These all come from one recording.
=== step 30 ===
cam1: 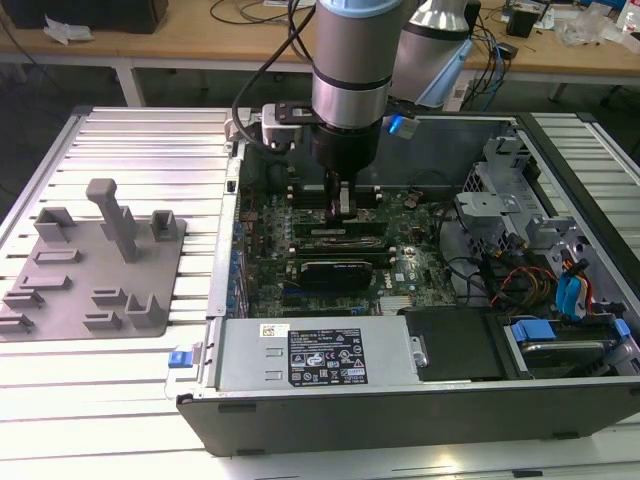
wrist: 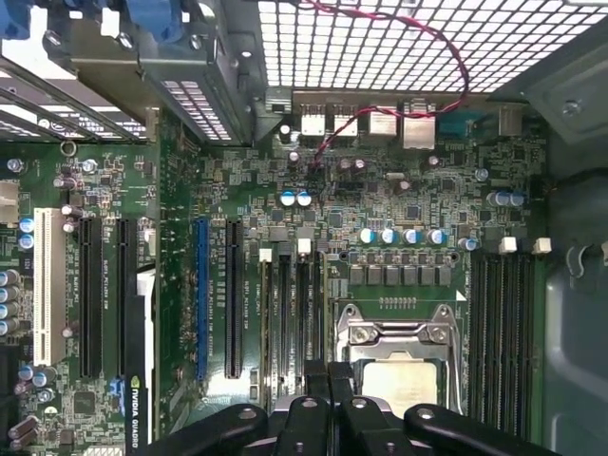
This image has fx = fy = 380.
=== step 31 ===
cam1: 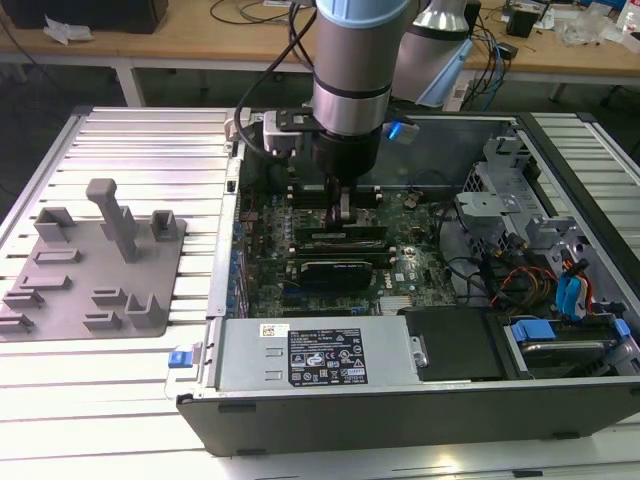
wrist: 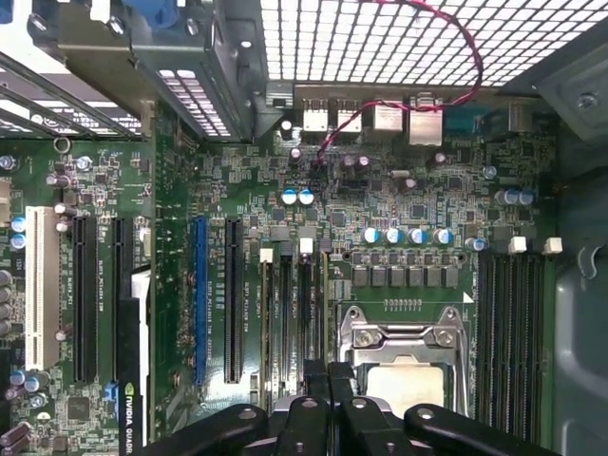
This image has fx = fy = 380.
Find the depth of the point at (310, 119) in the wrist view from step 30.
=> Somewhere near 8 inches.
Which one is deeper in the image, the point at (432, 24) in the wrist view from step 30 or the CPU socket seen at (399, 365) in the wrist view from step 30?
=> The CPU socket seen at (399, 365) in the wrist view from step 30, by depth.
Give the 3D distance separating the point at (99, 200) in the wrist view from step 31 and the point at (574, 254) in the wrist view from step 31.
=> It comes to 11 inches.
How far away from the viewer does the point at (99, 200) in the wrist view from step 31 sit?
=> 8 inches from the camera.
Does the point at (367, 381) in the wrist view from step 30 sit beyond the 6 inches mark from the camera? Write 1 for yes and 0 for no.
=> 1
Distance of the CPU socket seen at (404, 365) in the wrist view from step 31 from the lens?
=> 8 inches or so.
